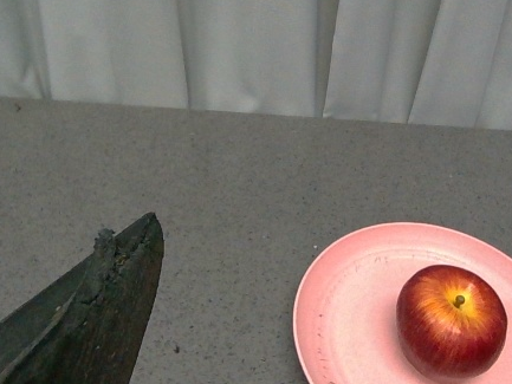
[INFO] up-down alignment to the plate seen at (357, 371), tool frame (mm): down 266
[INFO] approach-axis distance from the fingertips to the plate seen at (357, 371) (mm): 148
